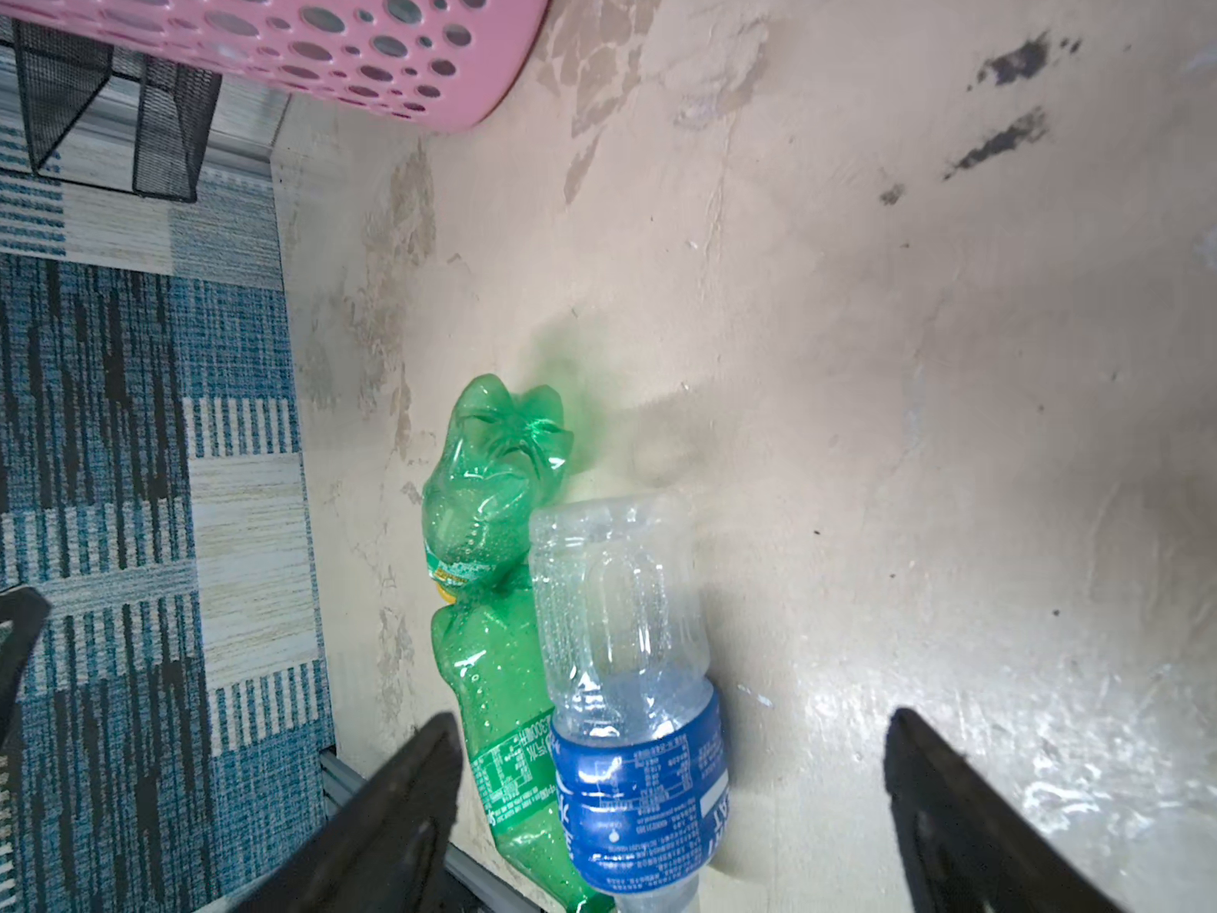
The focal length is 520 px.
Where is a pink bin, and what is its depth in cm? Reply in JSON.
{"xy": [420, 55], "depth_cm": 24.3}
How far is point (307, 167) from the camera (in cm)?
54.8
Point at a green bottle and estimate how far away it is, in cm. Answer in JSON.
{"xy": [507, 446], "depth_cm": 21.6}
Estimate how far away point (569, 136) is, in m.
0.254
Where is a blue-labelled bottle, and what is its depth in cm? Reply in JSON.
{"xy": [620, 622], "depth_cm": 17.0}
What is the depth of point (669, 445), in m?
0.221
